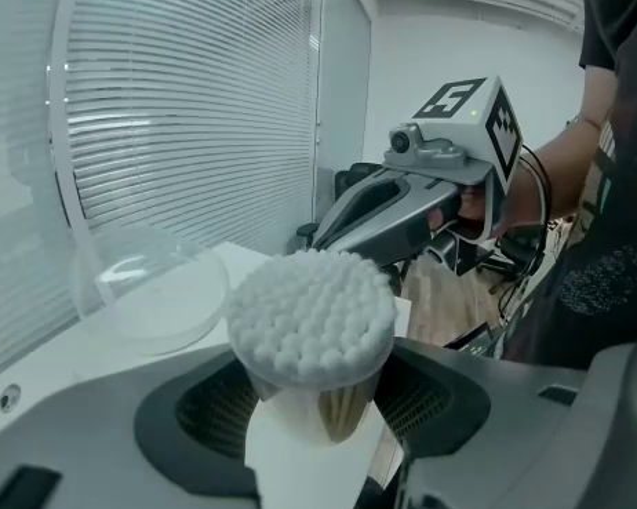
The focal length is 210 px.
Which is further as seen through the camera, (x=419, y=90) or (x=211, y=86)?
(x=419, y=90)

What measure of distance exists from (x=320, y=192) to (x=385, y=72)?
1.451m

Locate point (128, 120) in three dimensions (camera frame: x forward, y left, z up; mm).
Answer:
(304, 419, 292)

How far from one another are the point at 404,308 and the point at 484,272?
215.8cm

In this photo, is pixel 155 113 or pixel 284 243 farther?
pixel 284 243

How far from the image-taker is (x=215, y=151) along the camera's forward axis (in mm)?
553

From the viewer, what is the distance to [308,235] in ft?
3.454

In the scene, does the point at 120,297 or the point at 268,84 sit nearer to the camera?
the point at 120,297

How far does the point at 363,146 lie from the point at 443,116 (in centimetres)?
202.0

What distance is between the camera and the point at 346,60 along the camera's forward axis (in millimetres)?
1079

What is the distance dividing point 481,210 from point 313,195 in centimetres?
111.7

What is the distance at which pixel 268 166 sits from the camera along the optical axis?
792 mm

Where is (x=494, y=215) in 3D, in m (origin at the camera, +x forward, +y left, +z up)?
(0.121, -0.124, 0.025)

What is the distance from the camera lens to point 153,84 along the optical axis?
31.4cm

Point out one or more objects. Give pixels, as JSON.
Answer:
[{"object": "cotton swab container", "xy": [313, 319]}]

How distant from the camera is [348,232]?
0.451ft

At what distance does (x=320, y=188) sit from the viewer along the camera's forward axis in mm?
1250

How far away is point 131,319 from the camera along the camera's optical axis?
0.332 m
